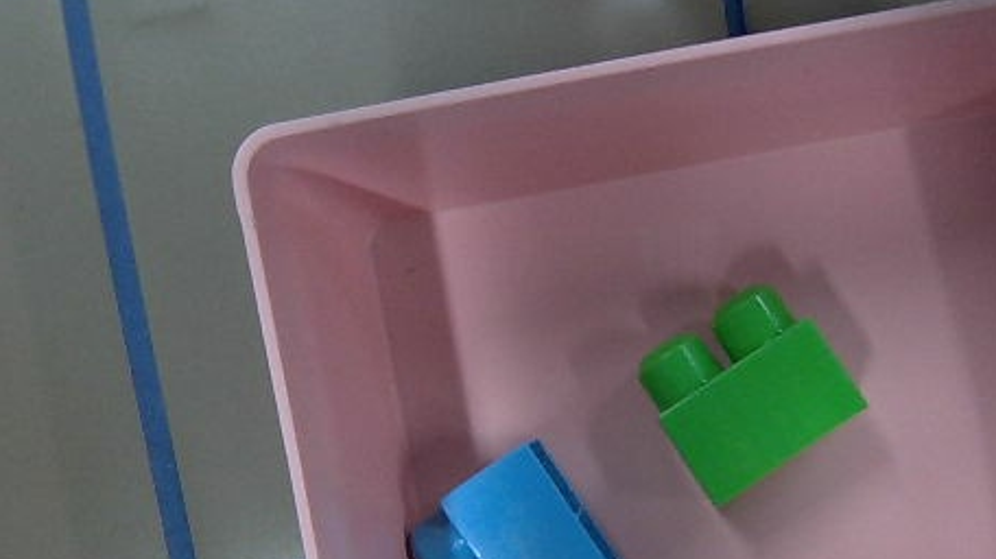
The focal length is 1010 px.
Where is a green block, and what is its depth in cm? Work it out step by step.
Pixel: (739, 420)
Opposite edges: (670, 439), (821, 339)
Size in pixels = sqrt((821 - 670)^2 + (439 - 339)^2) = 181 px
Actual size ≈ 6.4 cm
Depth = focal length * actual size / size in pixels = 1010 * 6.4 / 181 = 35.7 cm
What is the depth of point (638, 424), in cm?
39.5
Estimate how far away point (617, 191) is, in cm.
39.5
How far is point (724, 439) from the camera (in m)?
0.361
